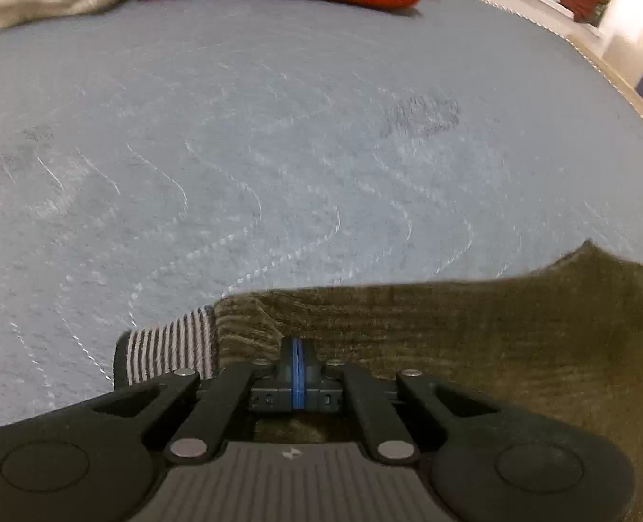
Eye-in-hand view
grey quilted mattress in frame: true
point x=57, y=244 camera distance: 19.6 cm
